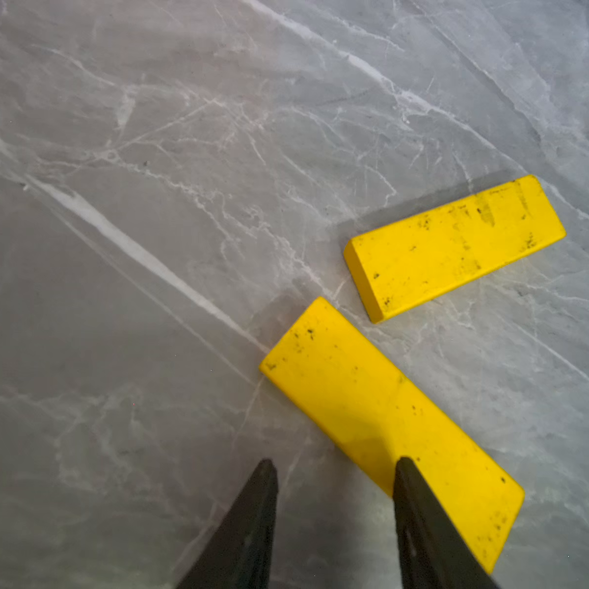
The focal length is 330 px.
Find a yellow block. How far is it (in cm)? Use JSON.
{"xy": [326, 366], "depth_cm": 10.4}
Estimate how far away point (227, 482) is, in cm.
10.3
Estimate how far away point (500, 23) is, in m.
0.188
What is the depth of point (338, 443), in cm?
10.0
